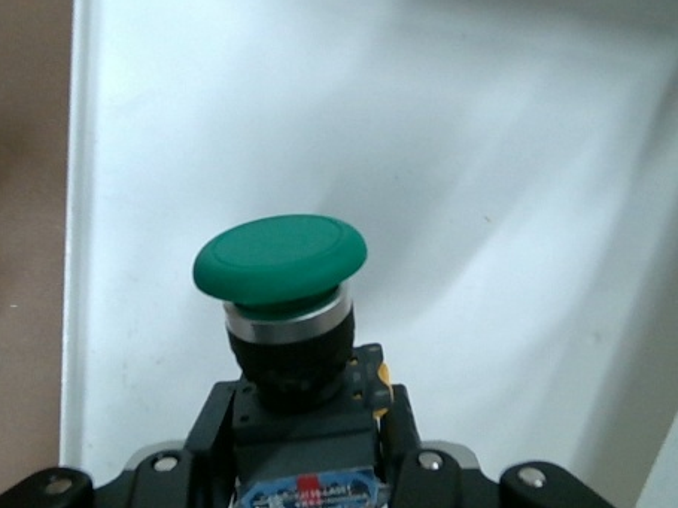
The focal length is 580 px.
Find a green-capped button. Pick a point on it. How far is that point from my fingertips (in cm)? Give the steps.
Where the fingertips would meet: at (309, 411), depth: about 16.4 cm
Green-capped button: at (265, 262), depth: about 12.6 cm
Ahead = object depth - fingertip depth = 12.6 - 16.4 = -3.8 cm
Right of the fingertips: about -0.7 cm
Down from the fingertips: about -4.6 cm
Straight-line distance = sqrt(ahead^2 + right^2 + down^2) = sqrt((-3.8)^2 + (-0.7)^2 + (-4.6)^2) = 6.0 cm
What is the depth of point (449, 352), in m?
0.22
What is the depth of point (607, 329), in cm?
21.7
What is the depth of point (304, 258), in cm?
12.6
